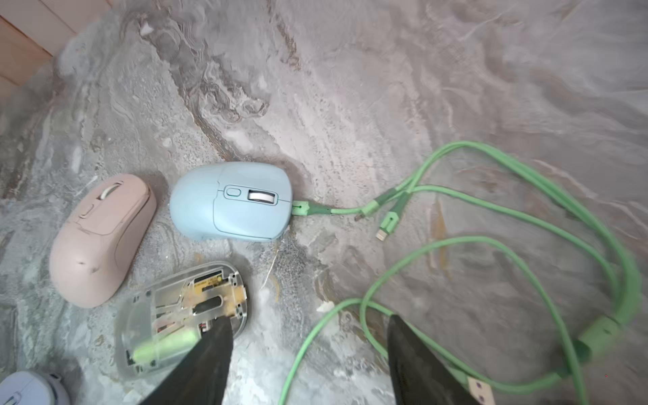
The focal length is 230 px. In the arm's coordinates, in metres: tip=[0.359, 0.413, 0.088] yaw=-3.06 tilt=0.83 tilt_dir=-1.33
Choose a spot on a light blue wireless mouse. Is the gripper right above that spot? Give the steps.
Light blue wireless mouse: pixel (231, 201)
Spot straight below the gripper: (329, 312)
Offset right in the picture ≈ -0.068 m
Offset up in the picture ≈ 0.072 m
Picture right, in the arm's axes = (cos(yaw), sin(yaw)) = (cos(-3.06), sin(-3.06)) = (-0.997, -0.082)
Picture up, in the arm's axes = (-sin(yaw), cos(yaw)) = (0.082, -0.997)
Move = offset right * picture right + offset up * picture up = -0.068 * (-0.997, -0.082) + 0.072 * (0.082, -0.997) = (0.074, -0.066) m
New position = tip + move = (0.359, 0.413) + (0.074, -0.066) = (0.433, 0.347) m
Distance to move = sqrt(0.074^2 + (-0.066)^2) = 0.099 m
Lined up (within 0.02 m)? 0.099 >= 0.02, so no
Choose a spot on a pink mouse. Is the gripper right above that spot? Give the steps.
Pink mouse: pixel (101, 241)
Spot straight below the gripper: (329, 312)
Offset right in the picture ≈ -0.175 m
Offset up in the picture ≈ 0.046 m
Picture right, in the arm's axes = (cos(yaw), sin(yaw)) = (cos(-3.06), sin(-3.06)) = (-0.997, -0.082)
Picture up, in the arm's axes = (-sin(yaw), cos(yaw)) = (0.082, -0.997)
Move = offset right * picture right + offset up * picture up = -0.175 * (-0.997, -0.082) + 0.046 * (0.082, -0.997) = (0.178, -0.032) m
New position = tip + move = (0.359, 0.413) + (0.178, -0.032) = (0.537, 0.381) m
Distance to move = sqrt(0.178^2 + (-0.032)^2) = 0.181 m
Lined up (within 0.02 m)? 0.181 >= 0.02, so no
